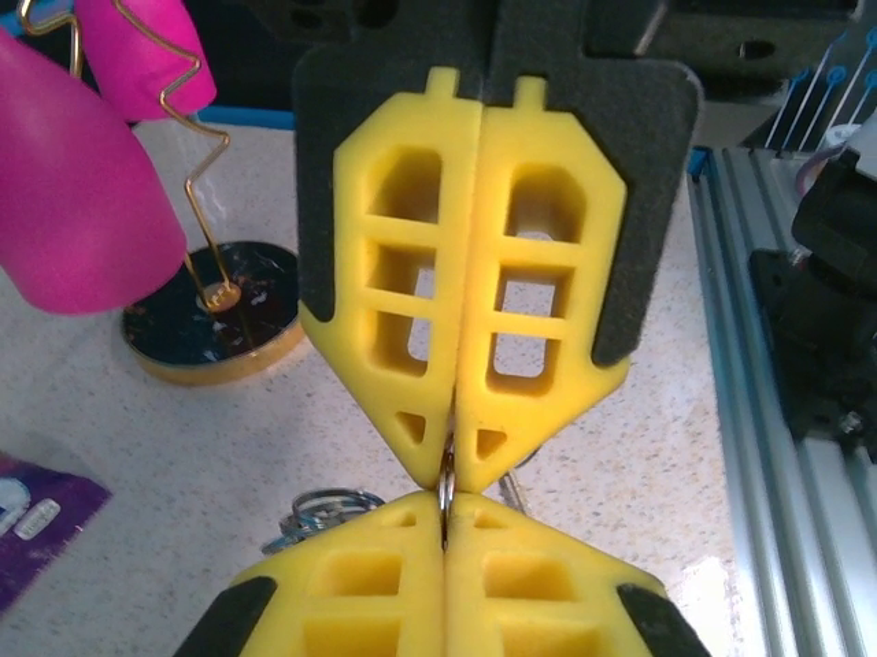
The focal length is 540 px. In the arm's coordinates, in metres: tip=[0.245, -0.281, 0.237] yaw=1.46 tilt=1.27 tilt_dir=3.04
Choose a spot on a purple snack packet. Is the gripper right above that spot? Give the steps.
Purple snack packet: pixel (47, 505)
Spot straight below the gripper: (445, 523)
Error right in the image ≈ -0.246 m
Error up in the image ≈ 0.106 m
Image right, in the arm's axes = (cos(yaw), sin(yaw)) = (cos(1.46), sin(1.46)) = (0.111, 0.994)
Image up, in the arm's axes = (-sin(yaw), cos(yaw)) = (-0.994, 0.111)
Move = error right × image right + error up × image up = -0.246 × (0.111, 0.994) + 0.106 × (-0.994, 0.111) = (-0.133, -0.233) m
Goal = tip + move = (0.245, -0.281) + (-0.133, -0.233) = (0.112, -0.514) m
Length of the move = √((-0.133)² + (-0.233)²) = 0.268 m
Lined up (within 0.02 m)? 0.268 ≥ 0.02, so no
